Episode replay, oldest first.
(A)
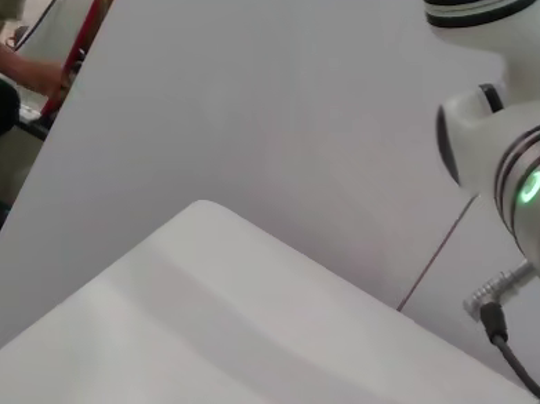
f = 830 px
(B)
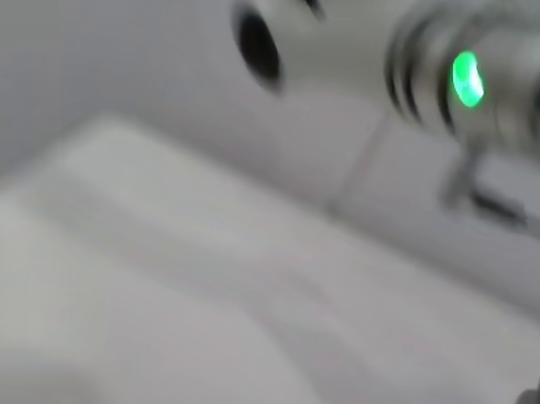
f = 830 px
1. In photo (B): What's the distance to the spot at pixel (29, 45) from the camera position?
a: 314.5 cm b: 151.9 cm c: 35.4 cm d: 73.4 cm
d
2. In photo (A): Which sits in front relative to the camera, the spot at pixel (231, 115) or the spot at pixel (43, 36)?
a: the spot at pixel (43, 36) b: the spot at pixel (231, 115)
b
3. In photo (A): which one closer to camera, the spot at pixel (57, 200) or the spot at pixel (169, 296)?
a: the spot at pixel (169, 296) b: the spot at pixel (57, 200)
a
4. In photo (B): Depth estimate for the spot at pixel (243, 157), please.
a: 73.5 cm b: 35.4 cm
a
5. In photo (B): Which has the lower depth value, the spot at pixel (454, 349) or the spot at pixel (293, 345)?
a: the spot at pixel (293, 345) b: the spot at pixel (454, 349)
a
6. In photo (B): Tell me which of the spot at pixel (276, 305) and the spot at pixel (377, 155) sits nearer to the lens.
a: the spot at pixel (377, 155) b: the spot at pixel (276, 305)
b
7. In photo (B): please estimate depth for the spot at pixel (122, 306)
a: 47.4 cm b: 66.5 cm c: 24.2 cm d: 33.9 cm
a
